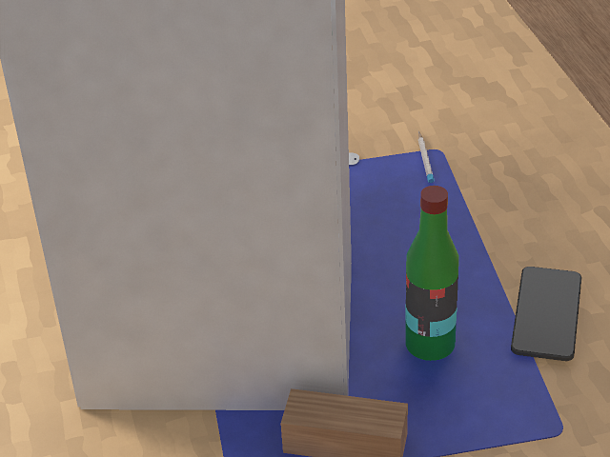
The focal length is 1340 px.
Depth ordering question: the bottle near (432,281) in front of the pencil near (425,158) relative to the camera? Yes.
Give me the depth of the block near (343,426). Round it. 5 ft or so.
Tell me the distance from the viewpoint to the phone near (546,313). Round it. I'd say 5 ft.
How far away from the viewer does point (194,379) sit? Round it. The depth is 5 ft.
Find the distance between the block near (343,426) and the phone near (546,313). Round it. Straight line: 1 ft.
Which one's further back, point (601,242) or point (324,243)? Point (601,242) is the farther one.
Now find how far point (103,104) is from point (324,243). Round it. ~1 ft
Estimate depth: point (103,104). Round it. Around 4 ft.
